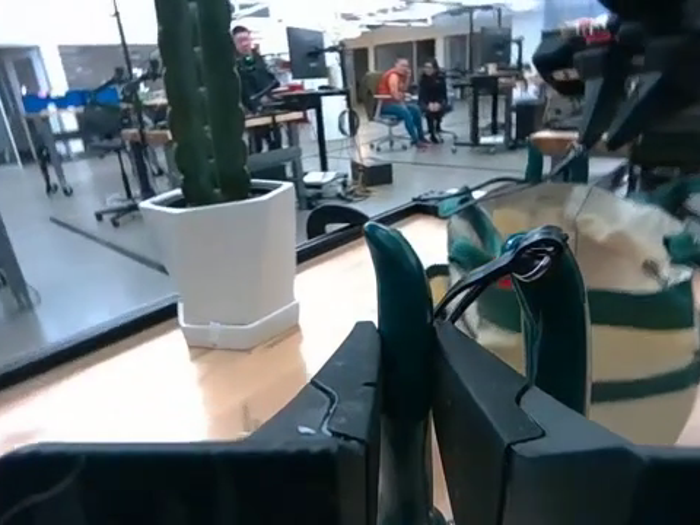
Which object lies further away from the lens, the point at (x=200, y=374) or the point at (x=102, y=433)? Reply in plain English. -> I'd go with the point at (x=200, y=374).
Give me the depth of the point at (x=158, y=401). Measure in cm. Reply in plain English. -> That's 41.3 cm.
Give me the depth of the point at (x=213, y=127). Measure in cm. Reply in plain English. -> The camera is 43.0 cm from the point at (x=213, y=127).
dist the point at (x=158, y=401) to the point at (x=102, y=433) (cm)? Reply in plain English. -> Around 5.0 cm.
